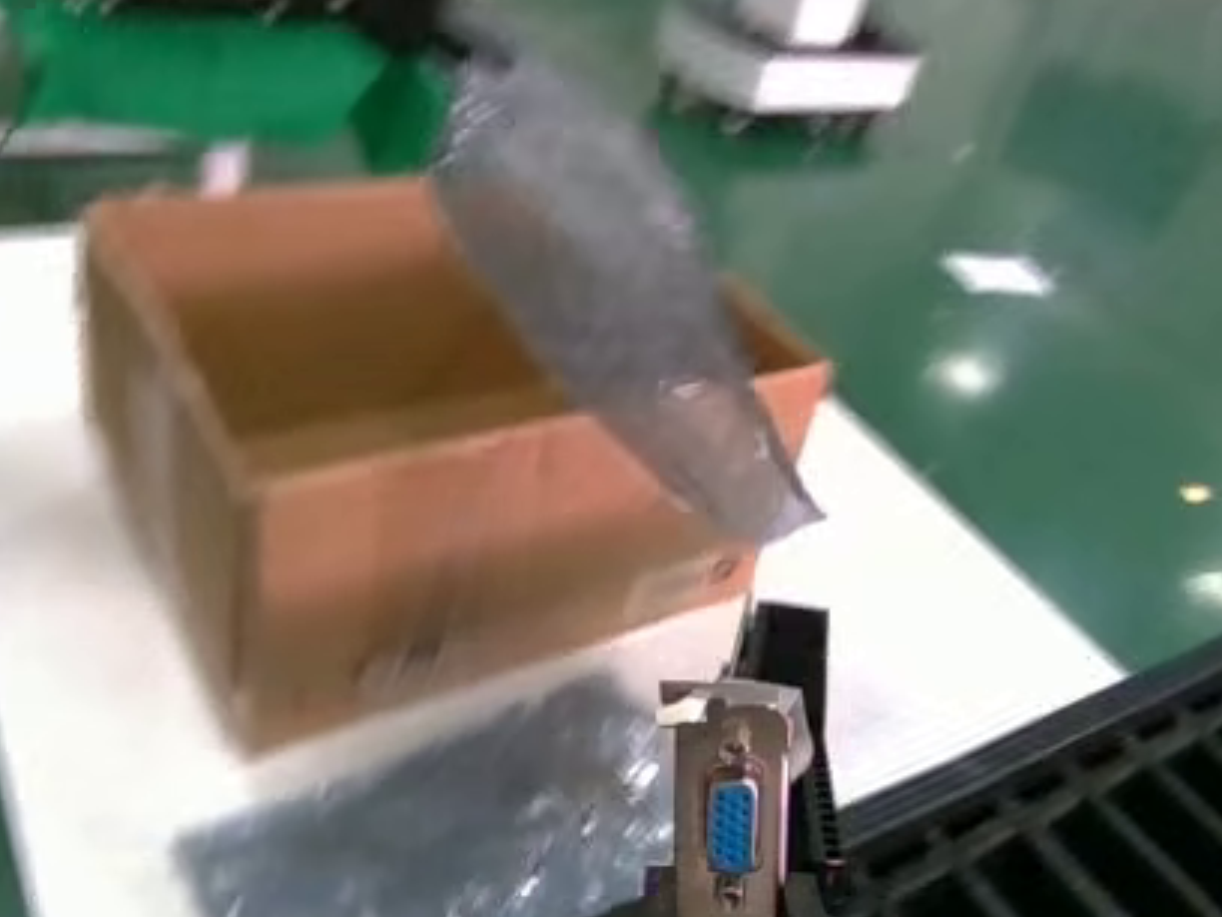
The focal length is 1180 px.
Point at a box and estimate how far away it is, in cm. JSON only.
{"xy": [375, 510], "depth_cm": 48.6}
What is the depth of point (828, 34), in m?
3.253
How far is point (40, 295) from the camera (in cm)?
79.8
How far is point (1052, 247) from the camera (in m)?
3.172
